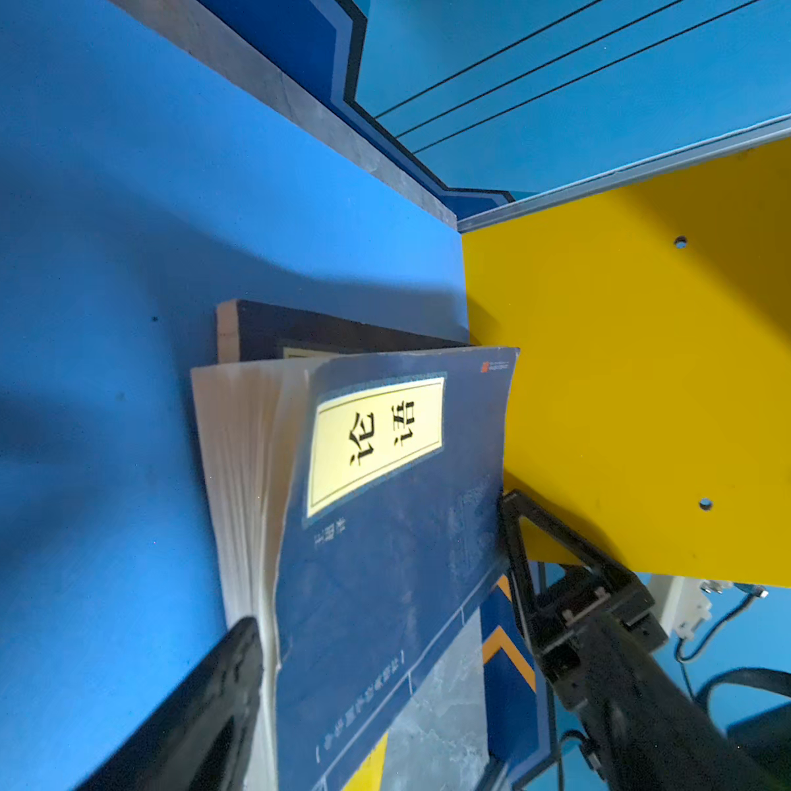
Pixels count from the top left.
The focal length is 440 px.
Looking at the image, how far left or right of the fingertips is the yellow label at pixel (x=378, y=426) (mm)? Roughly is fine. Tell me briefly. Answer: Estimate: 14 mm left.
how much further forward from the jaw tips to the yellow label at pixel (x=378, y=426)
Answer in mm. Roughly is fine. Tell me briefly. Answer: Around 64 mm forward.
